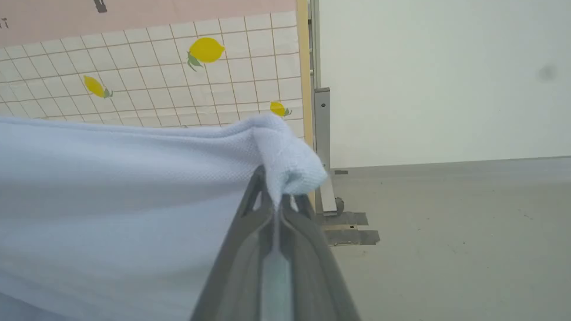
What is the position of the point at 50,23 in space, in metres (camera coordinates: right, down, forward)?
(-0.481, -0.280, 0.540)

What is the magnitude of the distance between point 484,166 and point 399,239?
15.64 inches

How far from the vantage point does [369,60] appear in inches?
29.56

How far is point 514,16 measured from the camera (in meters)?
0.676

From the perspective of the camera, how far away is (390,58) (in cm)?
74.7

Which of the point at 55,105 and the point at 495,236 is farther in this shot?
the point at 495,236

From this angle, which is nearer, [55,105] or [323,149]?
[55,105]

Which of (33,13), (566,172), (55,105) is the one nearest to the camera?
(33,13)

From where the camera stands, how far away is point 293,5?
0.518 m

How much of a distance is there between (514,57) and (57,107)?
1.143 m

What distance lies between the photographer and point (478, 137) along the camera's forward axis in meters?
0.889

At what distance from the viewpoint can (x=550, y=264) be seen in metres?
0.736

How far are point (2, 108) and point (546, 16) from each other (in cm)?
134.9

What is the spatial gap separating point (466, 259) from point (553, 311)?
0.606 ft

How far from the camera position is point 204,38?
55.8cm

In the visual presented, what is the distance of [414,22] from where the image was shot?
69.1 cm

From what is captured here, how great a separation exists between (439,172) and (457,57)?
15.33 inches

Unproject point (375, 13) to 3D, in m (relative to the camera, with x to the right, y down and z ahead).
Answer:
(0.214, -0.349, 0.680)

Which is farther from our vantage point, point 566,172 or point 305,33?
point 566,172

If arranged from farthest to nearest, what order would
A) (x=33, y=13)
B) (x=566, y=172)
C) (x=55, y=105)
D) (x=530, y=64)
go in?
(x=566, y=172) > (x=530, y=64) > (x=55, y=105) > (x=33, y=13)

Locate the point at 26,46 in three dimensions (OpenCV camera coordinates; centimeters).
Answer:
(-56.4, -24.9, 57.0)

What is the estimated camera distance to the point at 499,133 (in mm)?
878

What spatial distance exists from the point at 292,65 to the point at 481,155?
2.319 ft
